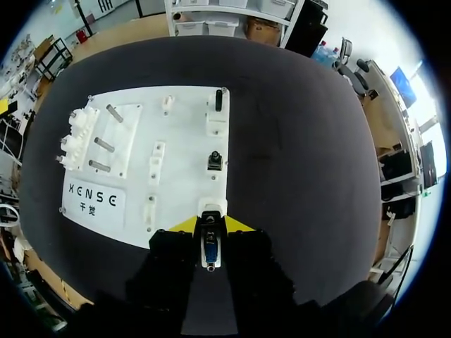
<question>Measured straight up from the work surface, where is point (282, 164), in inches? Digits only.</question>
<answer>0.0</answer>
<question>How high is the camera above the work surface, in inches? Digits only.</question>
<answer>7.7</answer>
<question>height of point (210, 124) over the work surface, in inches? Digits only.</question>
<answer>0.9</answer>
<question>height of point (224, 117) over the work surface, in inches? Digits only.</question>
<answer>1.1</answer>
